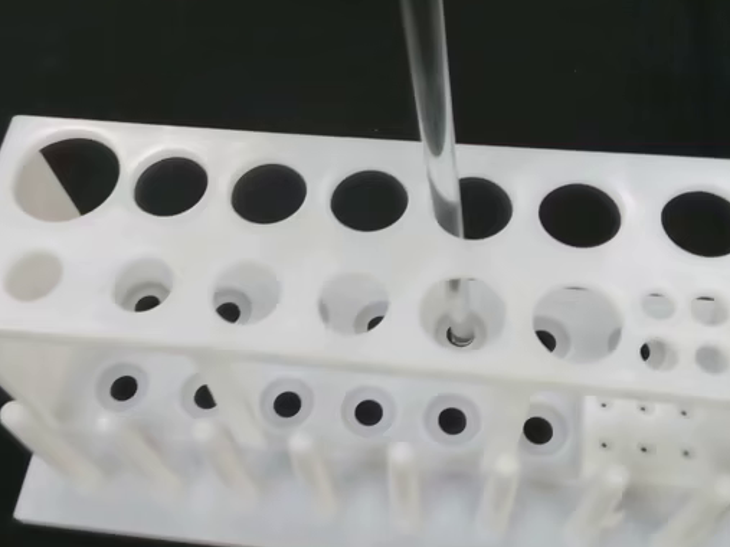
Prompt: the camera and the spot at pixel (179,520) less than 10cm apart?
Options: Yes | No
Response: No

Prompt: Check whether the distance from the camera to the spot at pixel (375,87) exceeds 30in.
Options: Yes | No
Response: No

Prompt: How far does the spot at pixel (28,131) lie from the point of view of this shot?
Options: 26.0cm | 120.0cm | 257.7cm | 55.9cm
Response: 26.0cm

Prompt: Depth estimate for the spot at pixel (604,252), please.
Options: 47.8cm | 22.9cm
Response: 22.9cm

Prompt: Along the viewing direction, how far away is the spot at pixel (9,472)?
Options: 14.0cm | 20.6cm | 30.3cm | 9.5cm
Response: 30.3cm

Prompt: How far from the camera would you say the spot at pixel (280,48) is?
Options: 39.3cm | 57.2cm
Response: 39.3cm

